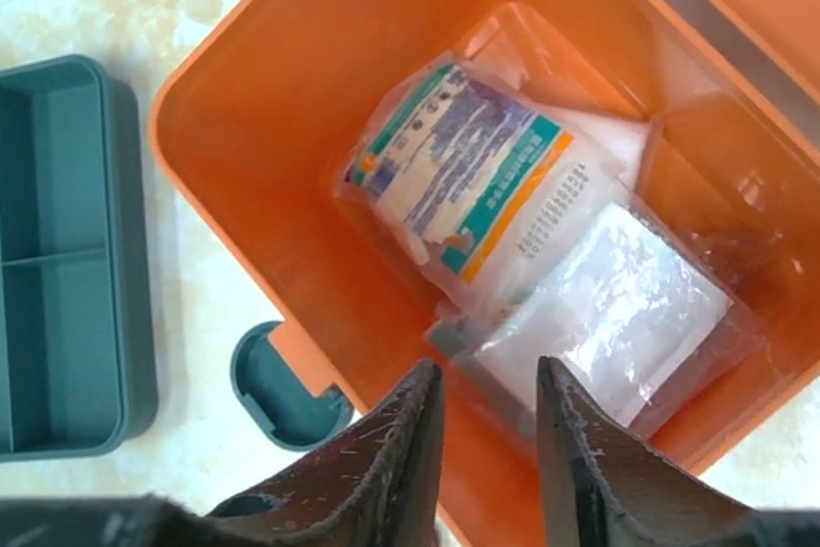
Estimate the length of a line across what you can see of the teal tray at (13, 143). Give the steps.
Real size ≈ 21.6 cm
Edge pixels: (3, 72), (29, 459)
Size in the image = √((29 - 3)² + (459 - 72)²) = 388 px
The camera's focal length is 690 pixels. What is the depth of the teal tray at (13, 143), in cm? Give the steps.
Depth = focal length × real size / size in the image = 690 × 21.6 / 388 = 38.4 cm
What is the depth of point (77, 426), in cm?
38.6
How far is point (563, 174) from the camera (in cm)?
30.0
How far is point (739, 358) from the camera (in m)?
0.28
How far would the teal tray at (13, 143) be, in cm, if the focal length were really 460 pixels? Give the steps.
Depth = focal length × real size / size in the image = 460 × 21.6 / 388 = 25.6 cm
